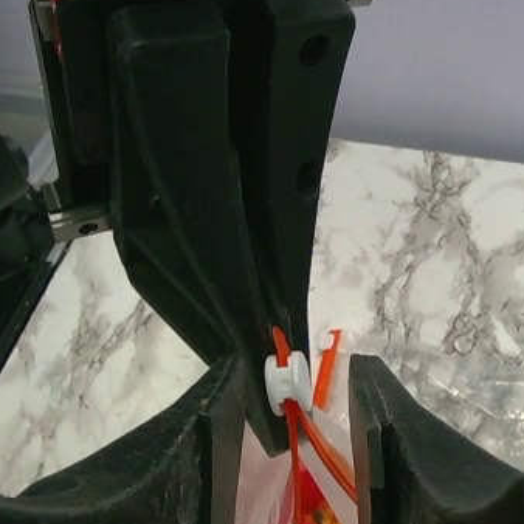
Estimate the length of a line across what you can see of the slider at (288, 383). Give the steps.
True size ≈ 1.2 cm
Opposite edges: (265, 387), (310, 380)
Size in the image = √((310 - 265)² + (387 - 380)²) = 46 px
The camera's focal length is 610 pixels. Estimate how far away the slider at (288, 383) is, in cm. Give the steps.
Depth = focal length × true size / size in the image = 610 × 1.2 / 46 = 15.9 cm
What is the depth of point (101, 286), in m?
0.557
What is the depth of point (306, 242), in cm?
16.4
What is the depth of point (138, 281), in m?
0.194
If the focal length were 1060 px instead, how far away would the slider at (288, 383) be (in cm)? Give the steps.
Depth = focal length × true size / size in the image = 1060 × 1.2 / 46 = 27.7 cm
